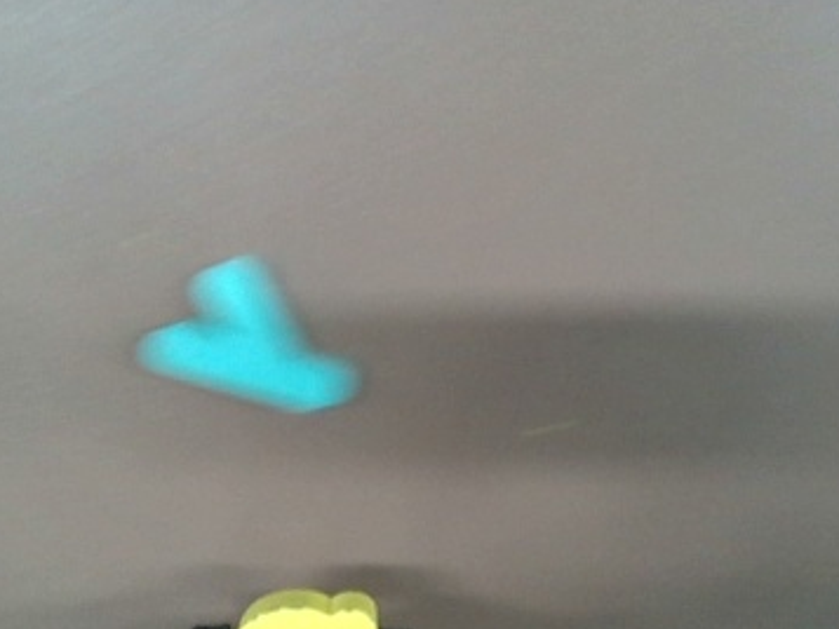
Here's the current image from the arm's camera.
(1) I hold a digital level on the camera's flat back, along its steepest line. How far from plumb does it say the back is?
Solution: 82°
